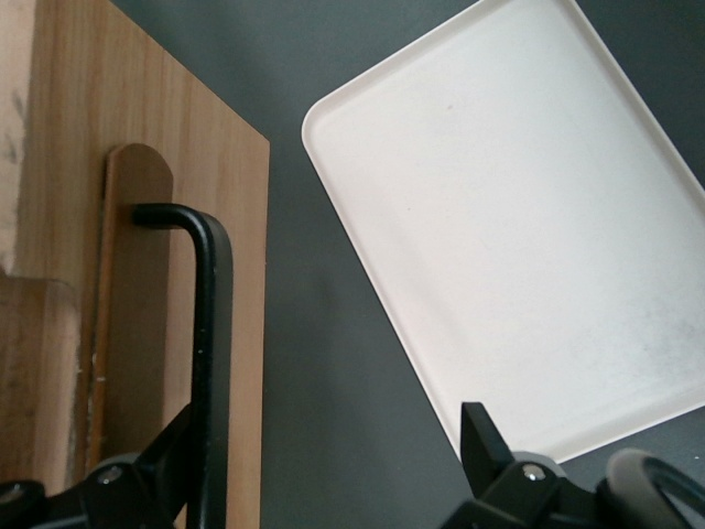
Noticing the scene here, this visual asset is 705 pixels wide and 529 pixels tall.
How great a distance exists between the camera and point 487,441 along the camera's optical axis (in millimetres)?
112

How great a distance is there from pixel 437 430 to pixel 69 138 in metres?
0.35

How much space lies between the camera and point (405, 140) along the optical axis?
400 millimetres

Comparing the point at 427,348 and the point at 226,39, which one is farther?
the point at 226,39

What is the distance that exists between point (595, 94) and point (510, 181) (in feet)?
0.33

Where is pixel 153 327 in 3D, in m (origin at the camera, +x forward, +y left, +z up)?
(0.151, 0.073, -0.023)

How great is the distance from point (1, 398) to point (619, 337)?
15.38 inches

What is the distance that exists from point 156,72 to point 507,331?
0.32 meters

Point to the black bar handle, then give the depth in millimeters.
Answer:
[207,364], 125 millimeters

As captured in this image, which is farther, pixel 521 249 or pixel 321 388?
pixel 321 388

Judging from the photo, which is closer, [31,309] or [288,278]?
[31,309]

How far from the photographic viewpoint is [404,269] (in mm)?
392

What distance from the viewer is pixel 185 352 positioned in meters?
0.17

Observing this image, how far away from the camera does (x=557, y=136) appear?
369 millimetres

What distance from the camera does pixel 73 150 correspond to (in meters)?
0.13

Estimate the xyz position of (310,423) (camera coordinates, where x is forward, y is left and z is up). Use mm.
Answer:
(406, 46, -152)

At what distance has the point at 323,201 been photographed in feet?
1.37

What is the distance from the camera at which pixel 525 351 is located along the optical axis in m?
0.36
